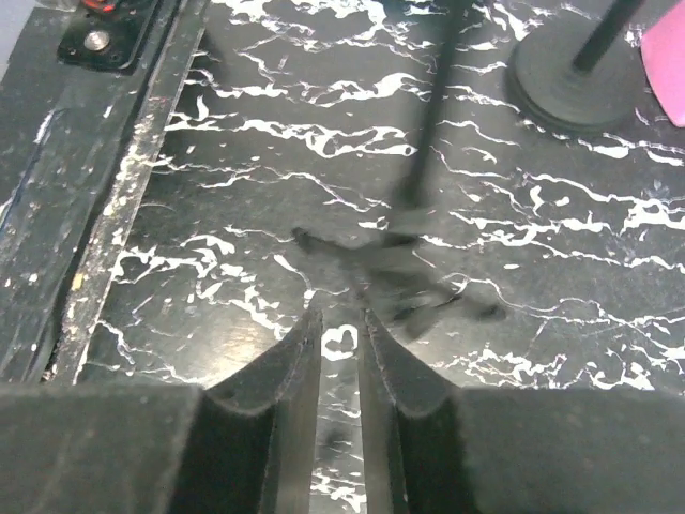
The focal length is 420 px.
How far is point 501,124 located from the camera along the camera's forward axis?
343 millimetres

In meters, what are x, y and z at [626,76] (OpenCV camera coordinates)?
(0.230, -0.150, 0.336)

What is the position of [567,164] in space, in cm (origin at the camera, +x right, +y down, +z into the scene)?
(17.9, -7.7, 33.2)

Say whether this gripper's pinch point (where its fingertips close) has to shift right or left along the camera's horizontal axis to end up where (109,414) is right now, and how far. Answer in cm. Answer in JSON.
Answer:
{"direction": "left", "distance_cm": 1.7}

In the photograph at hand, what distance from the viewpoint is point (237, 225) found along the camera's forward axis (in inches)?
12.65

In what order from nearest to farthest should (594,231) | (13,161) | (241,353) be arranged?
(241,353) < (594,231) < (13,161)

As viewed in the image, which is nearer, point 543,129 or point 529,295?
point 529,295

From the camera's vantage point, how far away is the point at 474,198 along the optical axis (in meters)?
0.325

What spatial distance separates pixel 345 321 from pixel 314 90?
198 millimetres

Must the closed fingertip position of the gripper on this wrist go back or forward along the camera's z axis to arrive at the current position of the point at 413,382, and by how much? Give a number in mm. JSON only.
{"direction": "back", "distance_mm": 68}

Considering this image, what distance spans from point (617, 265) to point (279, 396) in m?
0.319

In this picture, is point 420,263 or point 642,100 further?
point 642,100

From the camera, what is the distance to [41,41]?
0.374m

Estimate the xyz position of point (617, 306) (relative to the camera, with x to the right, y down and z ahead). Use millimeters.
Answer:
(198, 33, 300)

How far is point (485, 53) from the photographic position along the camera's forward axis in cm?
36.4

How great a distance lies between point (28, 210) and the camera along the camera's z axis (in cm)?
33.0

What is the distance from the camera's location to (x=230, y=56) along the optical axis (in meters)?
0.367

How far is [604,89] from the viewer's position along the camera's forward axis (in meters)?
0.332

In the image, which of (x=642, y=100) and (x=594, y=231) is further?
(x=642, y=100)

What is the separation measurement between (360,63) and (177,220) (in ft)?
0.667

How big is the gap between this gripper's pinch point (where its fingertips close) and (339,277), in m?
0.160

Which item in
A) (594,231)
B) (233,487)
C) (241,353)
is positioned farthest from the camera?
(594,231)

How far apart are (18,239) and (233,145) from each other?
0.182m

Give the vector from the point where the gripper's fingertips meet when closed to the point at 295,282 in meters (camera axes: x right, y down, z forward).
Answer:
(-0.033, -0.004, 0.159)

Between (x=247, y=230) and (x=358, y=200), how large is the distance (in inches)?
3.45

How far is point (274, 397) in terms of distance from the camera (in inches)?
2.86

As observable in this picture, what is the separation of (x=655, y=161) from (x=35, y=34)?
54.5cm
